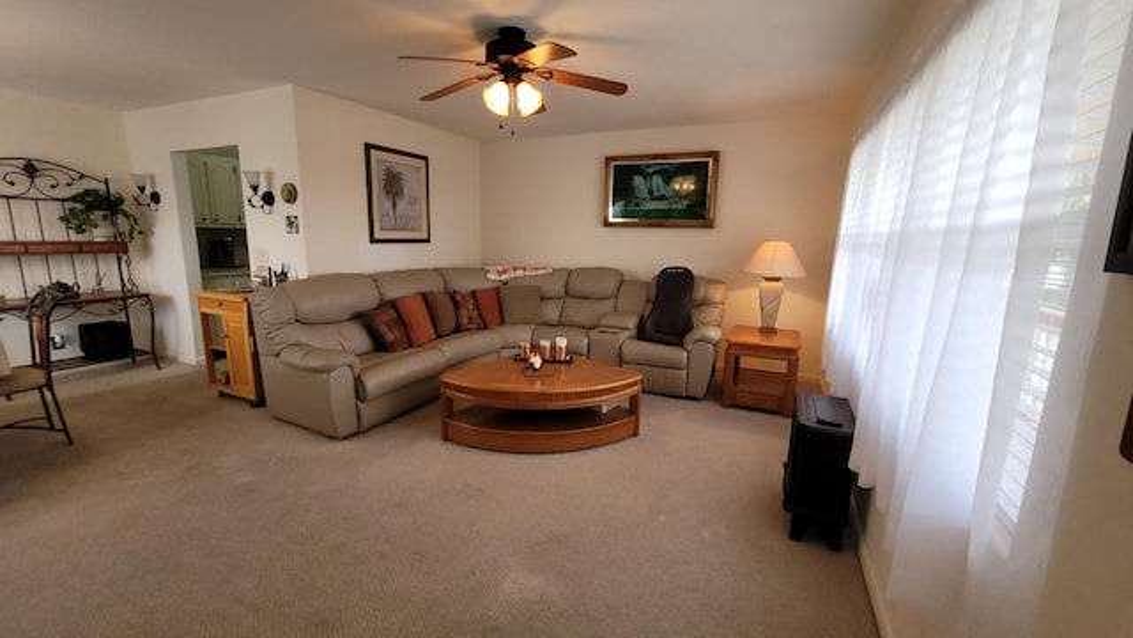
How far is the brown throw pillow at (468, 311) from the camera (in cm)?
448.0
